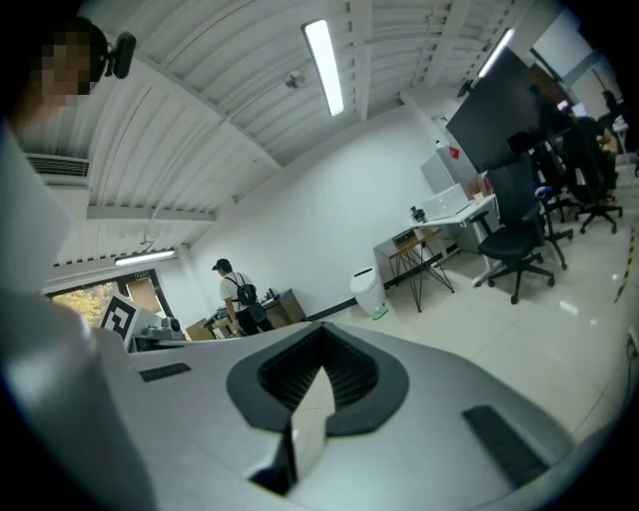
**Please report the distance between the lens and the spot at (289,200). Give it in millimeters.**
About 2499 millimeters from the camera.

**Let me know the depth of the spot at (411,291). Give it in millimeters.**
That's 1852 millimeters.

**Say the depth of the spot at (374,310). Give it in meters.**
Estimated at 1.832 meters.

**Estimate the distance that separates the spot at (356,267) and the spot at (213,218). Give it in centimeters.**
roughly 313.3 centimeters

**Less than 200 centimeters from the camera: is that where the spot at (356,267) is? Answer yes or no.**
No

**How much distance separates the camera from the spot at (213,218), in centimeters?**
Roughly 284.1 centimeters.

